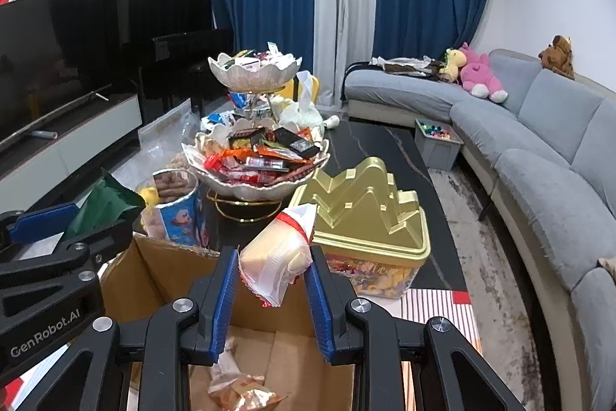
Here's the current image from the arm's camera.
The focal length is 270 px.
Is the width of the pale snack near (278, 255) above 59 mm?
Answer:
no
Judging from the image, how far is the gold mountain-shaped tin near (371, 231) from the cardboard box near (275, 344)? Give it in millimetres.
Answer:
185 mm
